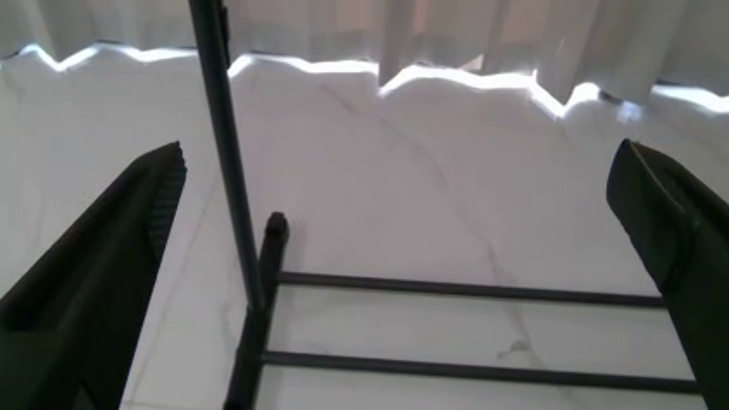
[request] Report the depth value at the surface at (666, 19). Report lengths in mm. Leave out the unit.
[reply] 1142
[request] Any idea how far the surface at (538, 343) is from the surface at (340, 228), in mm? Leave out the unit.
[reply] 378
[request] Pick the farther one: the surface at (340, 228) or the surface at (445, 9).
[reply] surface at (445, 9)
